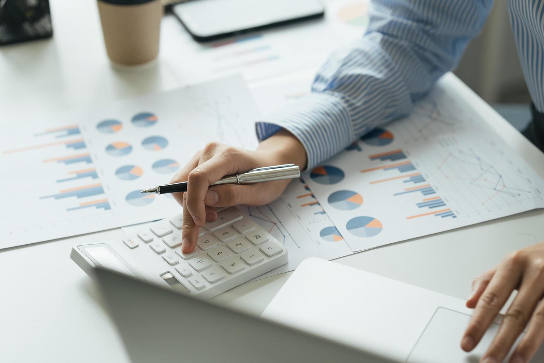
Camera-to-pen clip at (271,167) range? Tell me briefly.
Somewhere near 688mm.

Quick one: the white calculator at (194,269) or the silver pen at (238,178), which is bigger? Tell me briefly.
The white calculator.

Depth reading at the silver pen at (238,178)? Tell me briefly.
Roughly 676mm.

